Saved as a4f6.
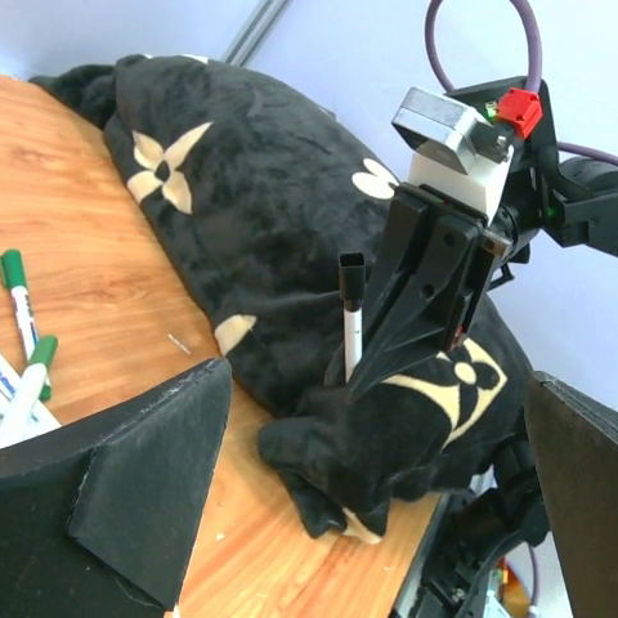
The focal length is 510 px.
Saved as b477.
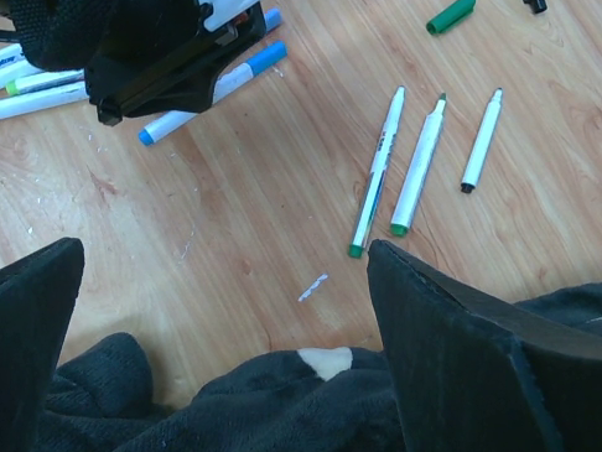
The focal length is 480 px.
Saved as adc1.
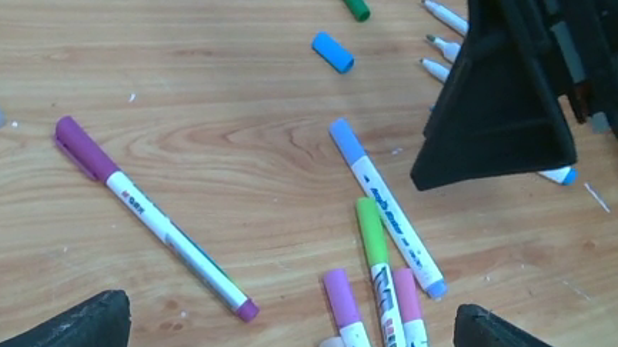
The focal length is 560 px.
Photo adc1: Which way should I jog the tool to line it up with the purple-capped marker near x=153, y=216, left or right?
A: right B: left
B
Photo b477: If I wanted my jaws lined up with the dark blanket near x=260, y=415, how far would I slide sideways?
right by 1.5 centimetres
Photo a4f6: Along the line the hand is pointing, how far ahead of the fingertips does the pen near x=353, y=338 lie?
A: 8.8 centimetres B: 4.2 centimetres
A
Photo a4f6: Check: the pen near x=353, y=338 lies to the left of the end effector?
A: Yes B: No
A
